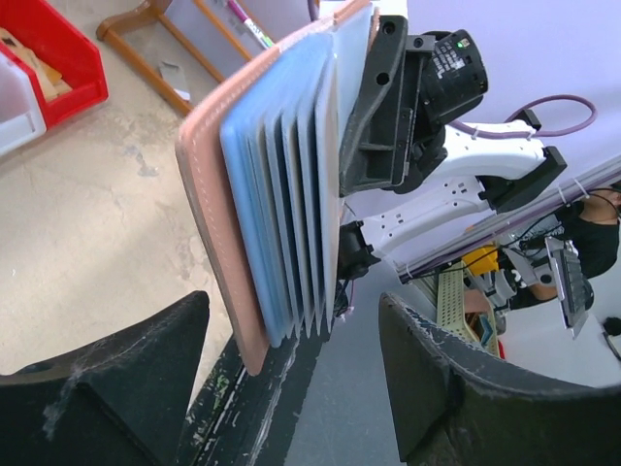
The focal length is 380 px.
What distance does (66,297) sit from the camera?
1.314 ft

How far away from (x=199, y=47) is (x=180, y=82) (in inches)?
5.32

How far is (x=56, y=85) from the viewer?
50.2cm

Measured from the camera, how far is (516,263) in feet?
3.061

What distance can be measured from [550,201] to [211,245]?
0.888 metres

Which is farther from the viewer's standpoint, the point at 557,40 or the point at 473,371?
the point at 557,40

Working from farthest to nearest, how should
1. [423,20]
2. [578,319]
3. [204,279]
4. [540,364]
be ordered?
1. [540,364]
2. [578,319]
3. [423,20]
4. [204,279]

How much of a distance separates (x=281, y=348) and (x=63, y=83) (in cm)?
49.0

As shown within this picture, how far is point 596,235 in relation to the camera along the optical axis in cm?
157.4

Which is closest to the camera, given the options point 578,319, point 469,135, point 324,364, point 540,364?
point 469,135

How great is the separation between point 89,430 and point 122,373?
0.038 feet

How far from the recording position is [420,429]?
0.311 feet

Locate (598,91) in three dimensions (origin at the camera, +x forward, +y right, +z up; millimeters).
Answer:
(696, 527, 269)

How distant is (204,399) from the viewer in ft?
1.519

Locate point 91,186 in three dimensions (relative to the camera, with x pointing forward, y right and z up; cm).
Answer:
(48.2, -28.8, 6.4)

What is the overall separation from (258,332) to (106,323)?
0.356 metres

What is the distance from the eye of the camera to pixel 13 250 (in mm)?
385

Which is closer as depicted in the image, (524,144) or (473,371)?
(473,371)

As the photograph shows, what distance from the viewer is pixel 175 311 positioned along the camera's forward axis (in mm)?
117

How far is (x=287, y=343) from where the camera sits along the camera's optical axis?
600 mm

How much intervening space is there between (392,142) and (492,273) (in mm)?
1471

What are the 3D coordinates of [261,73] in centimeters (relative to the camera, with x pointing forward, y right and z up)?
(11.2, -1.6, 4.9)

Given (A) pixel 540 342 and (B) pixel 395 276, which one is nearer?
(B) pixel 395 276
